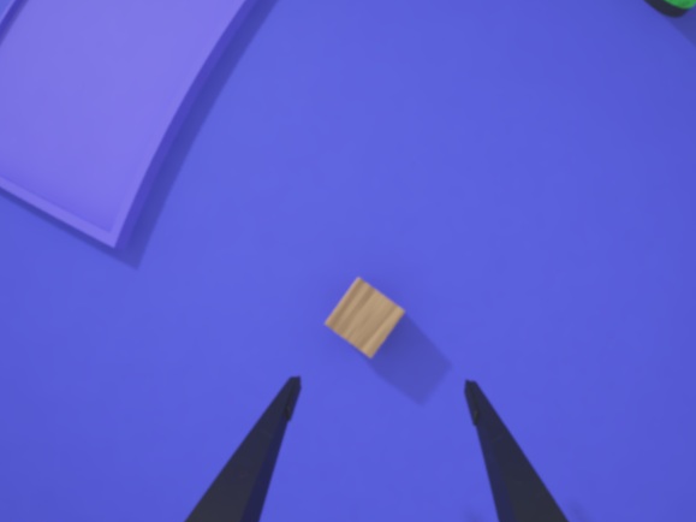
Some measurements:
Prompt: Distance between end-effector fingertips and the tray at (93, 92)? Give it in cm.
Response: 27.5cm.

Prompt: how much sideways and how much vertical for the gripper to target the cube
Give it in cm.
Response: Left: 0.9cm and up: 0.2cm.

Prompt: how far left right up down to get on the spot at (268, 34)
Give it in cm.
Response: Left: 7.3cm and up: 15.6cm.

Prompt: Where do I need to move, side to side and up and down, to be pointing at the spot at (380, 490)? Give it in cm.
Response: Left: 0.2cm and down: 9.9cm.

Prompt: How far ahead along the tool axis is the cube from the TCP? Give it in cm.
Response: 5.7cm.

